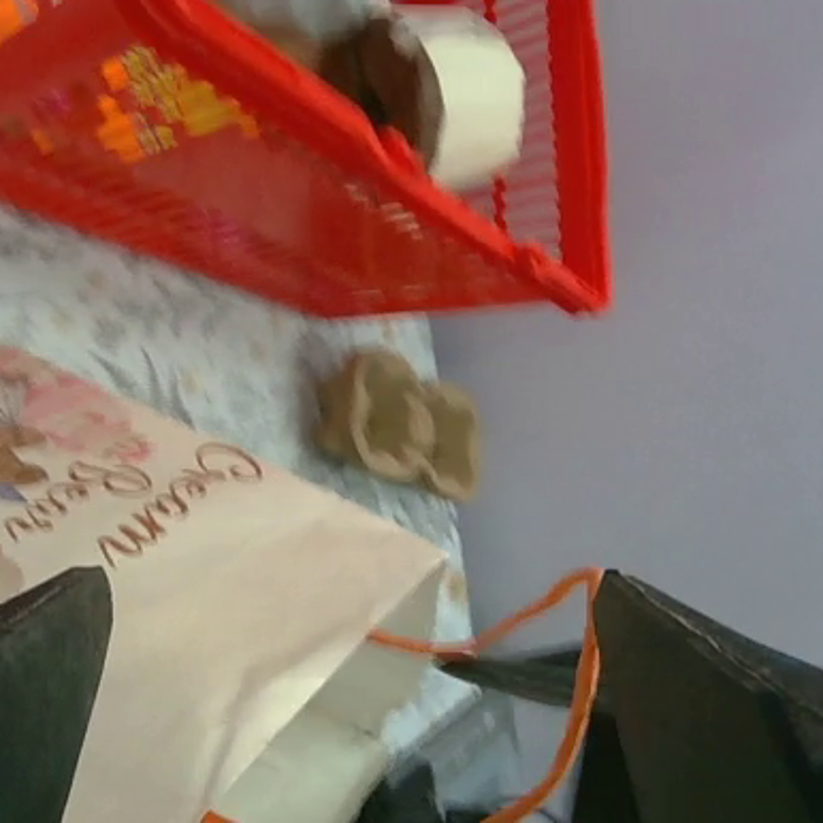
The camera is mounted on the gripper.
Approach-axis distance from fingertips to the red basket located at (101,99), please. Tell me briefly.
Around 25.7cm forward.

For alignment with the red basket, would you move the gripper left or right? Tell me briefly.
From what I can see, left.

